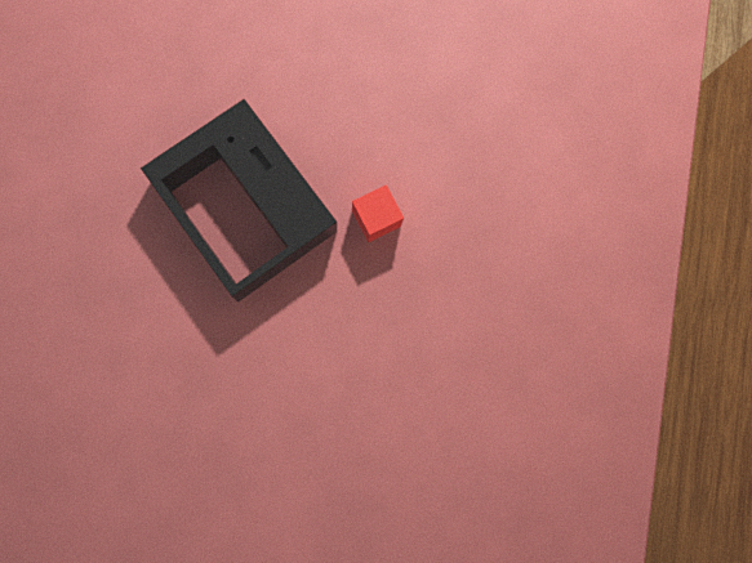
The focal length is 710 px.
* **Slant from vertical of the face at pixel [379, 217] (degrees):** 90
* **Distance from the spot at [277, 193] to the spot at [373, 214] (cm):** 7
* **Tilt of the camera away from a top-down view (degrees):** 9
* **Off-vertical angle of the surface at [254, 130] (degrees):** 90
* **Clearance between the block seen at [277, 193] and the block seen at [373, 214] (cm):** 2
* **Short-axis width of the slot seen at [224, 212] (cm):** 5
